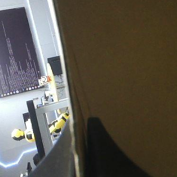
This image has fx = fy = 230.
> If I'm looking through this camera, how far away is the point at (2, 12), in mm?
3190 mm.
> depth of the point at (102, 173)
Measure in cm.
7.2 cm.
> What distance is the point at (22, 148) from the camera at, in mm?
3381 mm.
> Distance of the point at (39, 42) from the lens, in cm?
332.9 cm.
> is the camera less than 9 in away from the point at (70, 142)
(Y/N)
Y.
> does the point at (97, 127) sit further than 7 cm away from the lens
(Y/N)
Y.
